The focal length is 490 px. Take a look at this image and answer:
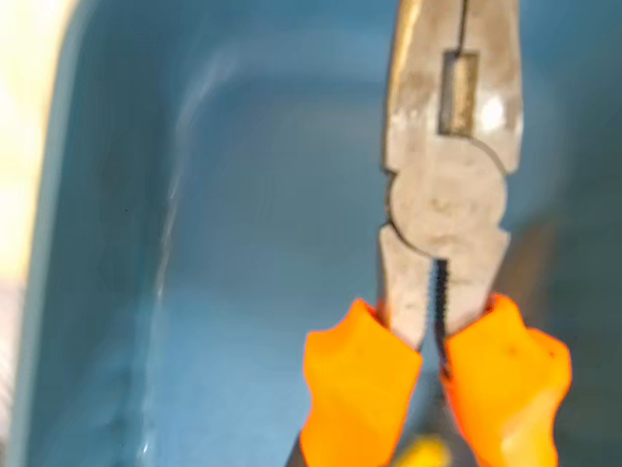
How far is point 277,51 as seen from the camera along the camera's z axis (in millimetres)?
185

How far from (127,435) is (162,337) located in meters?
0.035

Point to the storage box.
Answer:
(104, 252)

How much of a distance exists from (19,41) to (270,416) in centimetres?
16.6

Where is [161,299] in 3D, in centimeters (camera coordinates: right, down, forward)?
(-5.7, 2.3, 18.0)

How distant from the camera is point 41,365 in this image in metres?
0.120

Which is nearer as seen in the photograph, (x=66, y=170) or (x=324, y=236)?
(x=66, y=170)

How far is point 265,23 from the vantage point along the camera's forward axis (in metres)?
0.178

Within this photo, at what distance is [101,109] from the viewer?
14.2 cm

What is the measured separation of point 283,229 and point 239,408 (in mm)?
65

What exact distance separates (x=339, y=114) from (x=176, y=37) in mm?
62

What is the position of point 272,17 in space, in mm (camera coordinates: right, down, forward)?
(-14, -68, 176)

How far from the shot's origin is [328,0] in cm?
17.0

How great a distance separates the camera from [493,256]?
0.081 metres

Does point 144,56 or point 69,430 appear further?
point 144,56

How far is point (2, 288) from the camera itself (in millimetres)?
183

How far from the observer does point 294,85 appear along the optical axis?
18.7 centimetres

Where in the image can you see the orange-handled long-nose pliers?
(454, 213)
